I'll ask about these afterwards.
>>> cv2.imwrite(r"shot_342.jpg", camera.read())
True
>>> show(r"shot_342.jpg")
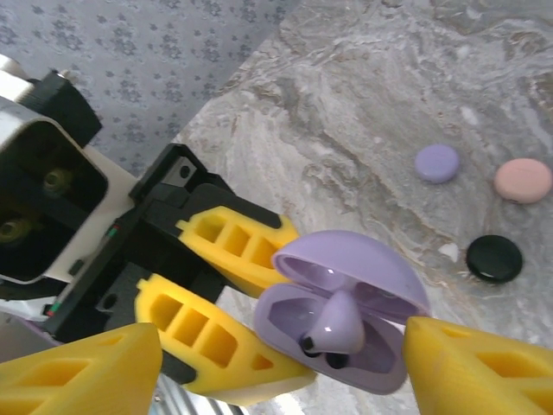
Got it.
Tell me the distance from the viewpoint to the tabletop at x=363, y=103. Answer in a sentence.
I'd estimate 50.0 centimetres.
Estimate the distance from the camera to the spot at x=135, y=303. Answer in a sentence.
That's 12.1 centimetres.
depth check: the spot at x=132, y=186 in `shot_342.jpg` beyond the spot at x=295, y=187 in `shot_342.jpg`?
no
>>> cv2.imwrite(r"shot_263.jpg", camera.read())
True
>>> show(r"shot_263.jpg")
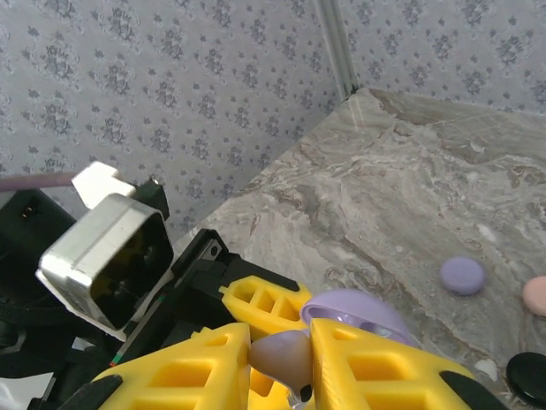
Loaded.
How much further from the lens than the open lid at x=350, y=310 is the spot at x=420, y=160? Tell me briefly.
Estimated 45.4 centimetres.
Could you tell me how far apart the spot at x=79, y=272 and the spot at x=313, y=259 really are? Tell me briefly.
About 44.3 centimetres.
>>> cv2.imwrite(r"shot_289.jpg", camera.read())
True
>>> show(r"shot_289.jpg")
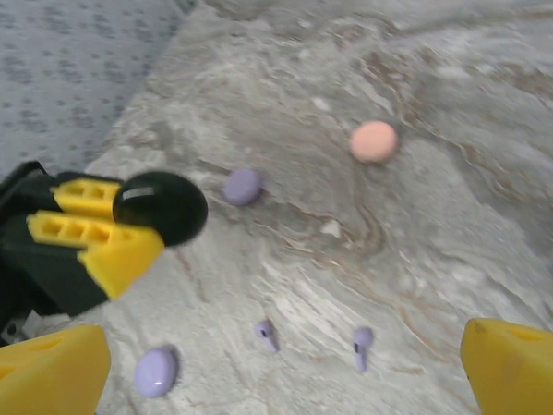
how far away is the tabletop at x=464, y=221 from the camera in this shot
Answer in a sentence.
The tabletop at x=464, y=221 sits about 31.7 centimetres away.
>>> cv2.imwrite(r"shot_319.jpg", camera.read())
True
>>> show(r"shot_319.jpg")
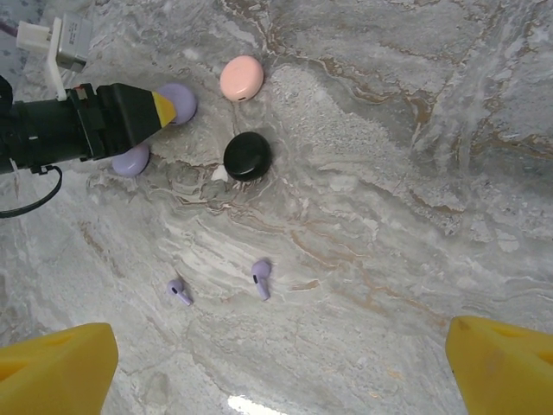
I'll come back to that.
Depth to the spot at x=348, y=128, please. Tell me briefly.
Roughly 29.9 centimetres from the viewpoint.
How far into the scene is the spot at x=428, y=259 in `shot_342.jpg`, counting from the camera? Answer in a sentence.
It's 37.1 centimetres away.
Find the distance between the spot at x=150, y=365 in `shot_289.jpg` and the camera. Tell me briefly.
38.6 centimetres or so.
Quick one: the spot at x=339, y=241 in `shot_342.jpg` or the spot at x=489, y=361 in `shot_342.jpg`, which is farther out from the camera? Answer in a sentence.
The spot at x=339, y=241 in `shot_342.jpg`, it's more distant.
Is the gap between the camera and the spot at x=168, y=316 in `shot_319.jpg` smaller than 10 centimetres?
no
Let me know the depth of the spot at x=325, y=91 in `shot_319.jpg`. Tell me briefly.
Roughly 31.9 centimetres from the viewpoint.
